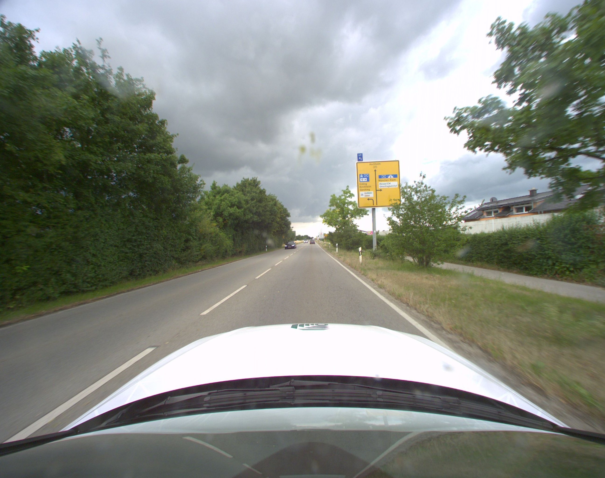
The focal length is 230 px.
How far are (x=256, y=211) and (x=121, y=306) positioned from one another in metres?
20.7

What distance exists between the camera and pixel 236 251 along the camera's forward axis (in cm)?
2387

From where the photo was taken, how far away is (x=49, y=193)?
6.97 meters

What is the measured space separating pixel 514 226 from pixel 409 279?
7374mm

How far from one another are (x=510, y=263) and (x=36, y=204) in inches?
697

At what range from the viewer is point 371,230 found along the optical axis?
126ft

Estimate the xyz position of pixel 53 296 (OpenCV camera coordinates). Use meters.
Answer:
(-7.47, 1.72, 6.67)

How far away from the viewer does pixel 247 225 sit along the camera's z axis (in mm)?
24739

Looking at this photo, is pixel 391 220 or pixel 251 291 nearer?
pixel 251 291

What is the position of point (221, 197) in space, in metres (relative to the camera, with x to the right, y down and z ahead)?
(-8.30, -3.85, 22.02)

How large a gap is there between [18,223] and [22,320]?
2.78 meters

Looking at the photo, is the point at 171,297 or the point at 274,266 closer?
the point at 171,297

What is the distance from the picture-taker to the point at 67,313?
228 inches

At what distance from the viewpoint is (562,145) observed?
2990mm

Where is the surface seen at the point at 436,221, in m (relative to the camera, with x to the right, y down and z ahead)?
(4.83, -0.58, 8.43)

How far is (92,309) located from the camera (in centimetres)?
602

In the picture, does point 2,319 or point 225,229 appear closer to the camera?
point 2,319

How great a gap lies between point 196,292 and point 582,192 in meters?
9.31

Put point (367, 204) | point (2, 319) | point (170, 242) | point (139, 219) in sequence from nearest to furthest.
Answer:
1. point (2, 319)
2. point (139, 219)
3. point (170, 242)
4. point (367, 204)

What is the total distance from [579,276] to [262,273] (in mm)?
11977

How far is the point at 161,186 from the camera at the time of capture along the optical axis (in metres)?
9.93

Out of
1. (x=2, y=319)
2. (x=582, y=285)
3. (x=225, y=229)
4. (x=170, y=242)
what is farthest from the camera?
(x=225, y=229)

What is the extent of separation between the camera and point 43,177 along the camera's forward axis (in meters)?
7.66
